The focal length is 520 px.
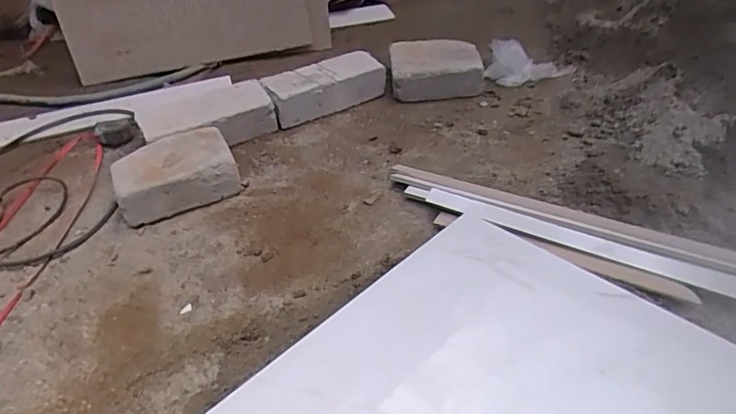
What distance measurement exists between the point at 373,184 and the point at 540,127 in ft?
1.381

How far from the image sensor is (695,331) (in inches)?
23.36

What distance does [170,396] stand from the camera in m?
0.650

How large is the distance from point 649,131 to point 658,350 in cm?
55.2

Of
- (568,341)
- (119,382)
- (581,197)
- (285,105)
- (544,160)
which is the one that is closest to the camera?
(568,341)

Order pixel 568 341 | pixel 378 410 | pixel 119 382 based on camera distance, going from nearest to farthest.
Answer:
pixel 378 410 → pixel 568 341 → pixel 119 382

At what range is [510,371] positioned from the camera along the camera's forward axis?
569 millimetres

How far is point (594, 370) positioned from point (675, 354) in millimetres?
93

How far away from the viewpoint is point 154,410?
638 millimetres

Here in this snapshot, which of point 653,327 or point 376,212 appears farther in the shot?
point 376,212

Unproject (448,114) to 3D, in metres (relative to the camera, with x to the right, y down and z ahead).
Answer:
(0.181, -0.208, 1.172)

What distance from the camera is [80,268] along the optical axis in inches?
32.89

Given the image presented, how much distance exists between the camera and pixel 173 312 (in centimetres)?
76.1

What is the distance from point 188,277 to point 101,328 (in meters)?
0.137

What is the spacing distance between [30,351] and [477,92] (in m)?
1.018

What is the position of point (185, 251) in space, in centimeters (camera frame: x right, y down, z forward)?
(-30.0, 7.3, 85.7)

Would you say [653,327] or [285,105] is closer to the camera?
[653,327]

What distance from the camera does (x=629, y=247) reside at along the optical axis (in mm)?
738

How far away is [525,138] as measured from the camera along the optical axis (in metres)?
1.075

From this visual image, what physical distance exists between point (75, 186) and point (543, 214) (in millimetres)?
882

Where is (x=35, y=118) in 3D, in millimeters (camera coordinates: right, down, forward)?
(-799, -213, 1250)

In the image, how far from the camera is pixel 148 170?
0.901 m

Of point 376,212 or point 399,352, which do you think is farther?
point 376,212
